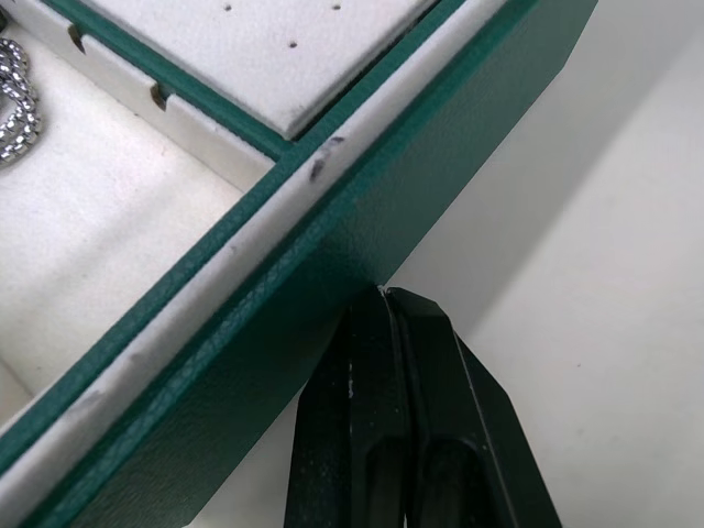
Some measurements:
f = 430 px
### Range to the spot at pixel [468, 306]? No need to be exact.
Approximately 0.10 meters.

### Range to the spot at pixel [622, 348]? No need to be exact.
Approximately 0.10 meters.

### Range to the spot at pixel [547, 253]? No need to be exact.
Approximately 0.11 meters.

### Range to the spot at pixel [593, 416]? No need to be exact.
Approximately 0.10 meters.

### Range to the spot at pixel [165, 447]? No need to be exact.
Approximately 0.06 meters.

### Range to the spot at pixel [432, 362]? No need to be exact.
Approximately 0.07 meters.

